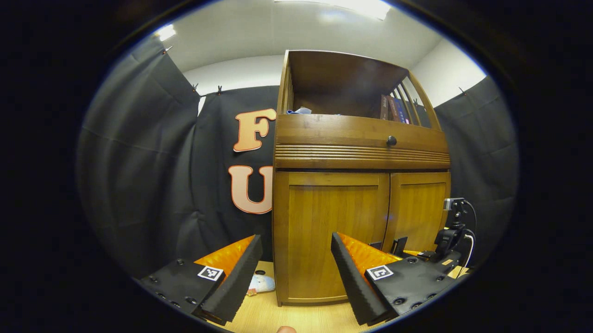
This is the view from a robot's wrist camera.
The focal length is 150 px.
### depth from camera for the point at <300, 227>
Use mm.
It's 298 millimeters away.

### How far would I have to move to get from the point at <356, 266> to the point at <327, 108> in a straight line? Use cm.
I get 82.2 centimeters.

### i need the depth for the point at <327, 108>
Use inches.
Approximately 29.4 inches.

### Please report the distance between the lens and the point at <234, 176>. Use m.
Roughly 0.818 meters from the viewpoint.

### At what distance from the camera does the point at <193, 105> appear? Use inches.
30.8 inches or so.

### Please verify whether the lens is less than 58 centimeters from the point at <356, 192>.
yes

